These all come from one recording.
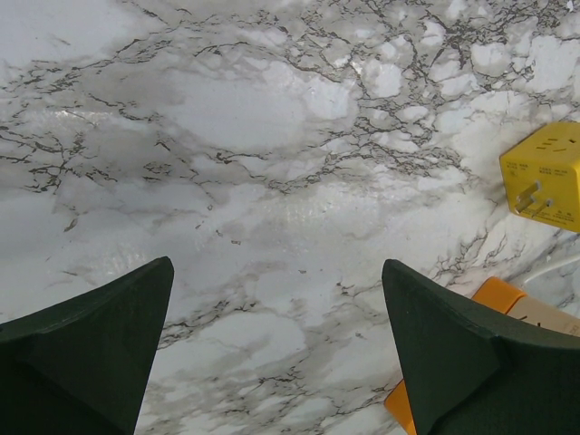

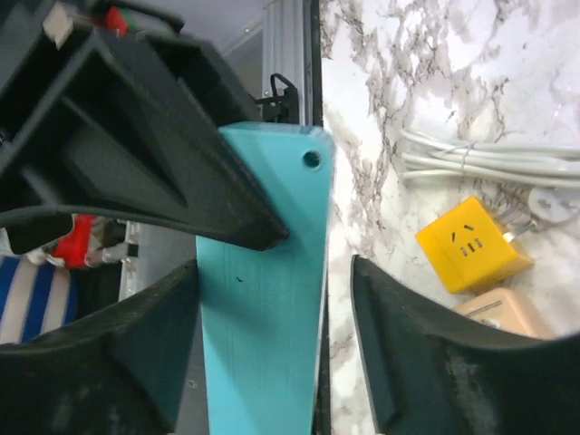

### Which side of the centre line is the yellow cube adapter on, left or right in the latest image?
right

